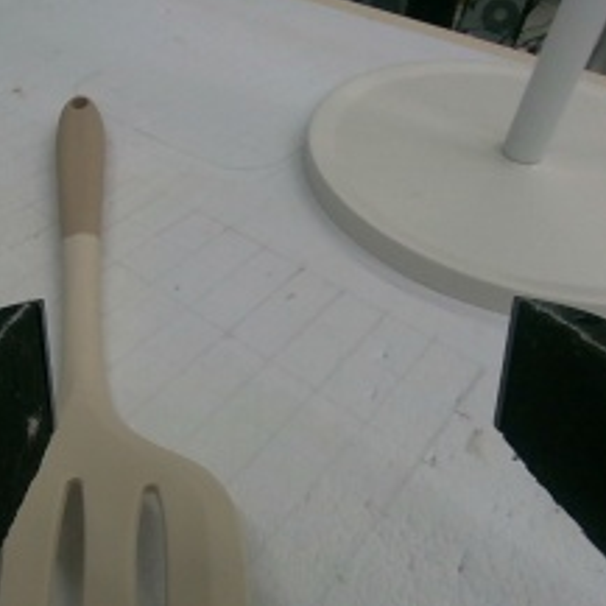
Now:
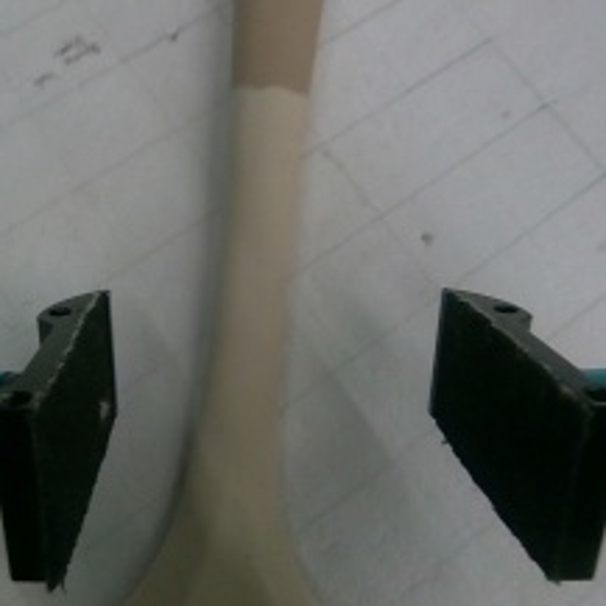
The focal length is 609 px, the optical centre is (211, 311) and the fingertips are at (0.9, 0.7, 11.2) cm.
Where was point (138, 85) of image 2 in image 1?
[18, 256]
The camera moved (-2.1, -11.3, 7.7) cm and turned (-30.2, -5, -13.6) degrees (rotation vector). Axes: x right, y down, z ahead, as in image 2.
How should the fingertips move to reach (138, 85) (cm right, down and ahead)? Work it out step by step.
In image 1: (18, 256)
Lens distortion: small
Corrected for the turn = (18, 256) rotated by (30.2, 5, 13.6) degrees = (103, -164)
Disparity in y = -164 − 85 = -249 px
Pixels from centre = -164 − 311 = -475 px
Depth = (focal length × move down − pixels from centre × move ahead) / disparity = (609 × (-11.3) − (-475) × 7.7) / (-249) = (-6881.7 − (-3657.5)) / (-249) = -3224.2 / (-249) = 12.9 cm
Right of the camera = (x − centre x) × depth / focal length = (138 − 211) × 12.9 / 609 = -1.5 cm
Down from the camera = (y − centre y) × depth / focal length = (85 − 311) × 12.9 / 609 = -4.8 cm
From the fingertips = (right, down, depth) − fingertips = (-1.5, -4.8, 12.9) − (0.9, 0.7, 11.2) = (-2.4, -5.5, 1.7) cm
If I closed now, would that point be between the fingertips? no
